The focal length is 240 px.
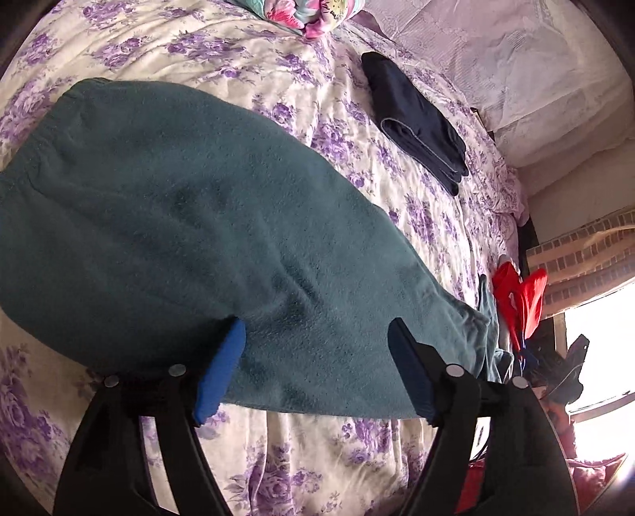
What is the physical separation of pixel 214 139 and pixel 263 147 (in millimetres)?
26

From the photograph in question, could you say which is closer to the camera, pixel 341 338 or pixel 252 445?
pixel 252 445

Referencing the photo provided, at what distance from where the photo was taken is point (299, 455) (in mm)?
108

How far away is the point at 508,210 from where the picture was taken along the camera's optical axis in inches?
28.01

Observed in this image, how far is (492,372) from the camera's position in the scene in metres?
0.324

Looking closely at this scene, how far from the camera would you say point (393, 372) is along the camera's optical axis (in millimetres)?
166

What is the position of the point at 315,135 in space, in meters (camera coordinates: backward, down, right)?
(-0.199, -0.112, 0.000)

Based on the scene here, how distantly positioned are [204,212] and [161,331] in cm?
5.5

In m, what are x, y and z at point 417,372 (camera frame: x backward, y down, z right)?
(-0.078, 0.041, 0.038)

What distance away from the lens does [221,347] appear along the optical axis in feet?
0.274

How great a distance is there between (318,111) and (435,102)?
1.701 feet

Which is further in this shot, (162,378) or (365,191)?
(365,191)

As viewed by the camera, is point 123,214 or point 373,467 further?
point 373,467

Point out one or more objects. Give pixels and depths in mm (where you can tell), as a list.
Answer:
- purple-flowered bedspread (198, 52)
- teal fleece pants (190, 237): 96 mm
- folded floral quilt (310, 15)

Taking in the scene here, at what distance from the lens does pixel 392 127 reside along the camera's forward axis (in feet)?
0.953

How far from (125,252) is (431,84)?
74.1 centimetres

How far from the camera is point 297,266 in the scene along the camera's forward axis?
134 mm

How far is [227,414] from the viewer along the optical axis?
8.9 cm
